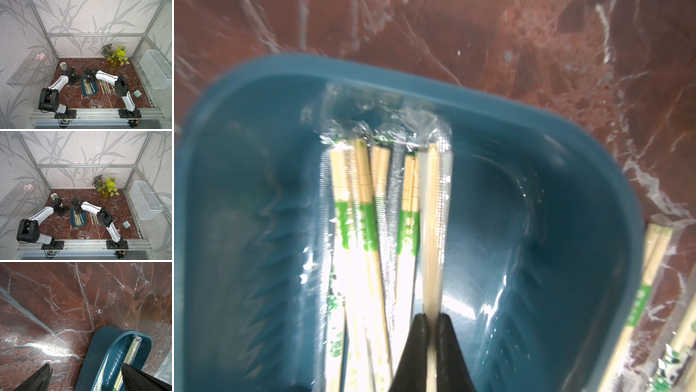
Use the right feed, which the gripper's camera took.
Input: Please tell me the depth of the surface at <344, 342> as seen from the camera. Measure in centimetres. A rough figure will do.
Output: about 15 centimetres
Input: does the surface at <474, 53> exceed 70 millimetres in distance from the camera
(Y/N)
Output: Y
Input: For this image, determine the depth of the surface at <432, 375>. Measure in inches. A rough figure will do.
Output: about 3 inches
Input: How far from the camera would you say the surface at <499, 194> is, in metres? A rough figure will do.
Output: about 0.13 metres
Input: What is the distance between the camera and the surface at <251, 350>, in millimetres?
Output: about 128 millimetres
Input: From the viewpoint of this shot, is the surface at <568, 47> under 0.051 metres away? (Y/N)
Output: N
